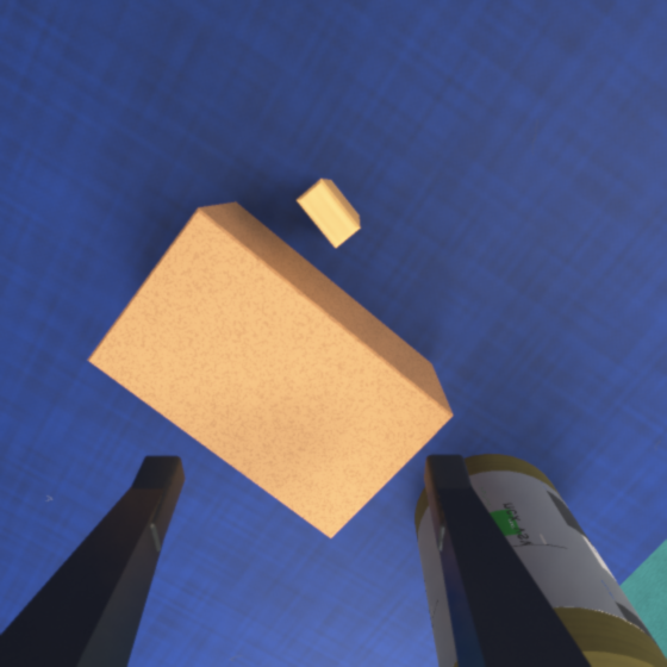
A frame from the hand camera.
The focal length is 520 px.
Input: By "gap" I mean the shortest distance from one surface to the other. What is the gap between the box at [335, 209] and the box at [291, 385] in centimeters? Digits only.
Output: 1.9
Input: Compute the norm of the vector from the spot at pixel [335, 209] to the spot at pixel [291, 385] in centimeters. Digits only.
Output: 6.0
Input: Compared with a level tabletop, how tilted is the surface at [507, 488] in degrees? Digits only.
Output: 90
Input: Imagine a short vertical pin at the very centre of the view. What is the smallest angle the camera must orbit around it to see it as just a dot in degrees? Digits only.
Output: 16
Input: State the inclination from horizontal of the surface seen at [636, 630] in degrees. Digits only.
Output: 89
